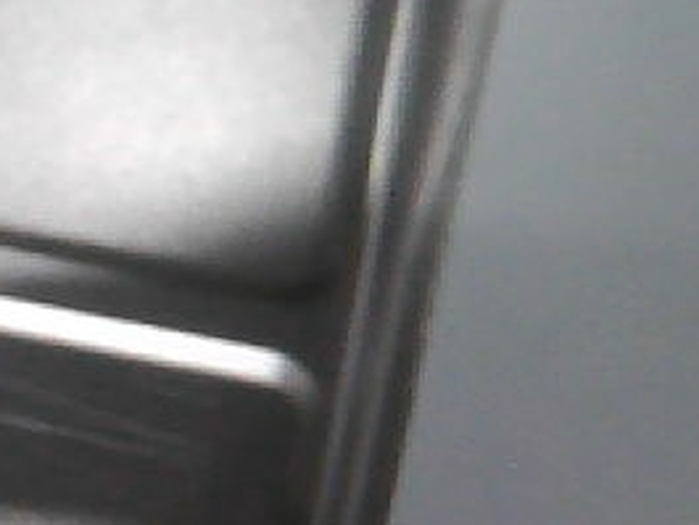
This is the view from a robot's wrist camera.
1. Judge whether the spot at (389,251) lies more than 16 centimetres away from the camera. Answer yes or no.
No
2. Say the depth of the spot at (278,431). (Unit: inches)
About 4.8 inches
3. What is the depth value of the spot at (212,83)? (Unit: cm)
About 11.8 centimetres
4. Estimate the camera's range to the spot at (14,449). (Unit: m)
About 0.126 metres
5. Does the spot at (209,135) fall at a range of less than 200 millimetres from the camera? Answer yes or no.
Yes
